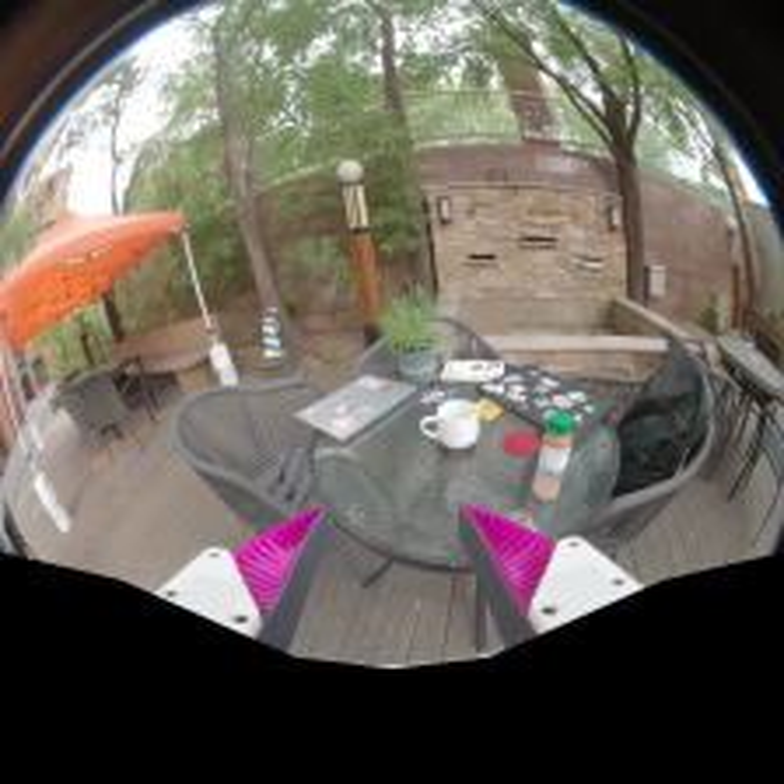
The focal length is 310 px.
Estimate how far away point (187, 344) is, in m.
3.34
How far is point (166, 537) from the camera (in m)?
1.31
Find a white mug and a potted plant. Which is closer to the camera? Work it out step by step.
White mug: pixel (456, 421), depth ≈ 66.5 cm
Potted plant: pixel (411, 327), depth ≈ 92.0 cm
Comparison: 66.5 < 92.0
Answer: white mug
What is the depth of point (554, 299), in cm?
327.4
